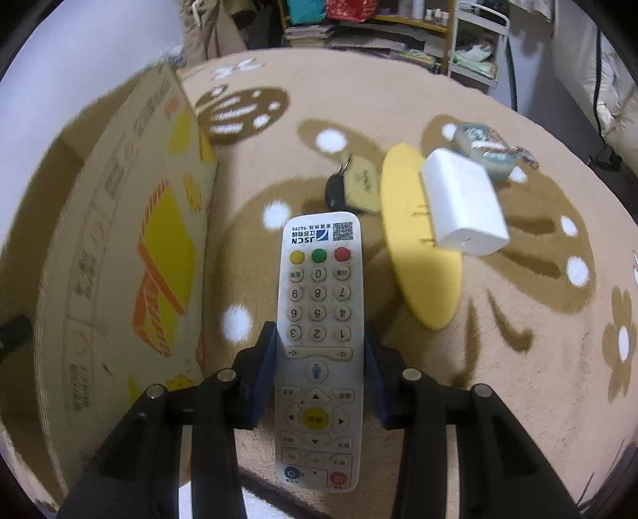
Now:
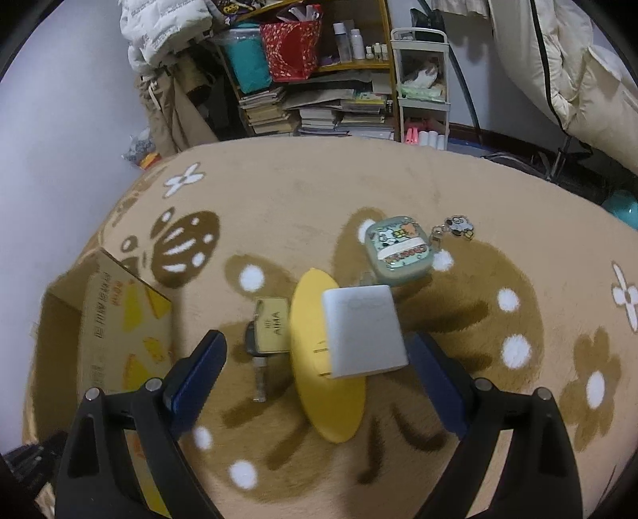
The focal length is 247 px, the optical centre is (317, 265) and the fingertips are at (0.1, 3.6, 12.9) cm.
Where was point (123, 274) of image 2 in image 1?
[184, 96]
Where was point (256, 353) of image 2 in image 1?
[342, 206]
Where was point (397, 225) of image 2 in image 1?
[485, 129]
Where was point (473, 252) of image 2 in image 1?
[540, 179]
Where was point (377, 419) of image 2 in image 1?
[474, 305]
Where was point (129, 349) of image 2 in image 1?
[166, 174]
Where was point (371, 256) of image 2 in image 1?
[462, 146]
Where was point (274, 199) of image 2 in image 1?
[352, 88]
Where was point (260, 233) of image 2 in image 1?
[340, 108]
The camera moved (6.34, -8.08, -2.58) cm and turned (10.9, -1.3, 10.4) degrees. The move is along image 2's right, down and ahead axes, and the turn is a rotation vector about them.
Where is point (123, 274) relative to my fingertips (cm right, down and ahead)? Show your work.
Match in image 1: (184, 96)
Lens distortion: too large to triangulate
Estimated depth: about 16.8 cm
Right of the camera: about -17.1 cm
Down from the camera: about 0.8 cm
From the fingertips = (right, down, depth) - fingertips = (-17.1, 0.8, 16.8) - (0.1, 3.6, 12.9) = (-17.2, -2.8, 3.9) cm
Between the fingers? no
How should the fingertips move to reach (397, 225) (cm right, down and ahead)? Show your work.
Match in image 1: (485, 129)
Lens distortion: too large to triangulate
Estimated depth: about 20.2 cm
Right of the camera: about 6.8 cm
Down from the camera: about -3.4 cm
From the fingertips = (right, down, depth) - fingertips = (6.8, -3.4, 20.2) - (0.1, 3.6, 12.9) = (6.7, -7.0, 7.3) cm
Between the fingers? no
